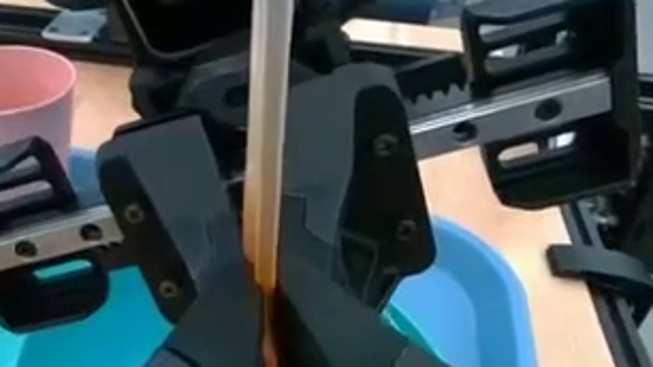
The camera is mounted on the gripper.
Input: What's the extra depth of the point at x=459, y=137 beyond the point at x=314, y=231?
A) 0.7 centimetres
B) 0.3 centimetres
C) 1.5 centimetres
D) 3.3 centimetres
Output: D
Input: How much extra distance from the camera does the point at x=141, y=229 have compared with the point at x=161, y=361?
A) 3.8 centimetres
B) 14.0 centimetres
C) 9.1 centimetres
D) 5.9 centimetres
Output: C
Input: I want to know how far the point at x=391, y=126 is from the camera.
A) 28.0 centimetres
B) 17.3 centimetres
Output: B
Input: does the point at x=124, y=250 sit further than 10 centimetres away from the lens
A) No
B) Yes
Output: B
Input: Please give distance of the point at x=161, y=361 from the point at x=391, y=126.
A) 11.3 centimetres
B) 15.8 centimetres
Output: A
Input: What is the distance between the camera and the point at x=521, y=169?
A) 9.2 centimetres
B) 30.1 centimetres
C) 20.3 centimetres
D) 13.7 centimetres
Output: C
